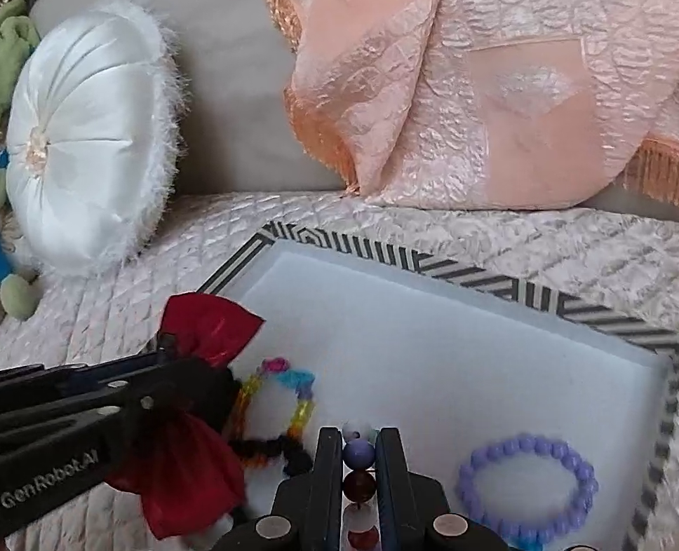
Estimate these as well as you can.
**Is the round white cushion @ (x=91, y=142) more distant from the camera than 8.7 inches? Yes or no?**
Yes

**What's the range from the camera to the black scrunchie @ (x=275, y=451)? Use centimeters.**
23.1

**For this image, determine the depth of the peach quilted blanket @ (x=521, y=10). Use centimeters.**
26.0

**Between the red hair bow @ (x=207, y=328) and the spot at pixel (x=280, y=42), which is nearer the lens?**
red hair bow @ (x=207, y=328)

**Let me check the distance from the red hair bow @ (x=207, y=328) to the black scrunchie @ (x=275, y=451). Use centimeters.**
8.9

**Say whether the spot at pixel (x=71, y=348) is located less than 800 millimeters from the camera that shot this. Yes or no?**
Yes

